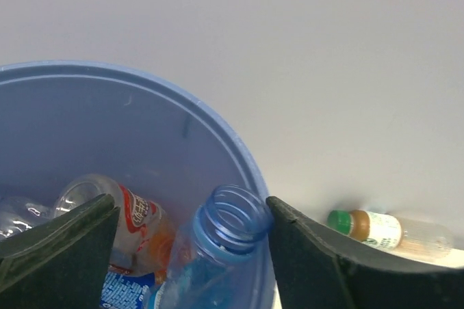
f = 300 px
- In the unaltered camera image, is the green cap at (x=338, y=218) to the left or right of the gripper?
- Right.
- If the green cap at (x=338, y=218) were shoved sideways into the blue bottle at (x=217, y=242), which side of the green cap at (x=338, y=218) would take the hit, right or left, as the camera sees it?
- Left.
